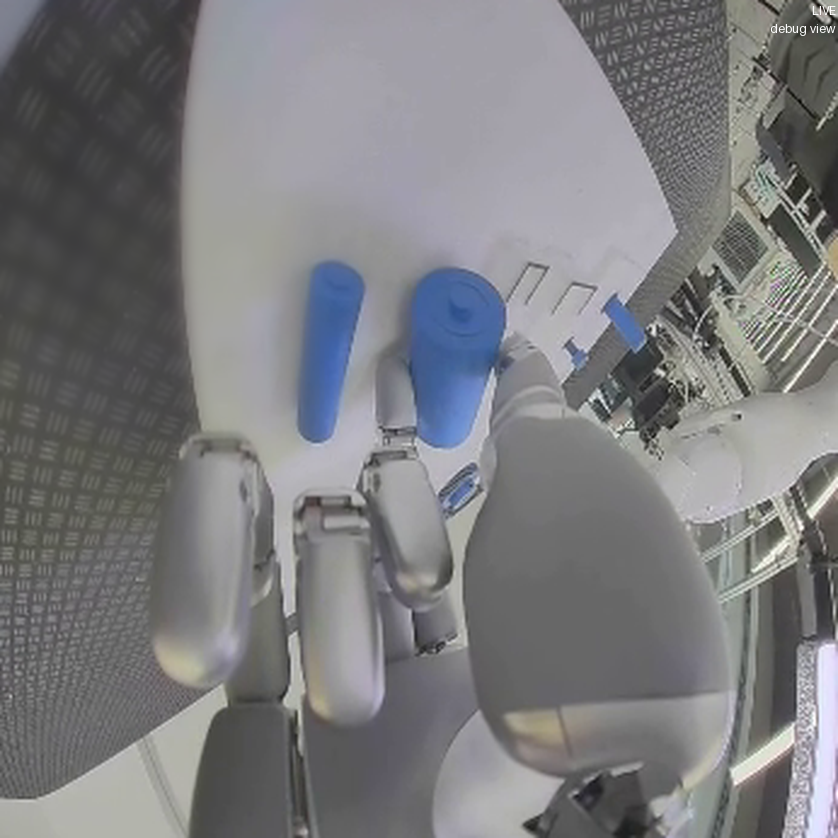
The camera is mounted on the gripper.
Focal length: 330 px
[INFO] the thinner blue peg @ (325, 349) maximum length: 54 mm
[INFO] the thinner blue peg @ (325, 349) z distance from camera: 86 mm
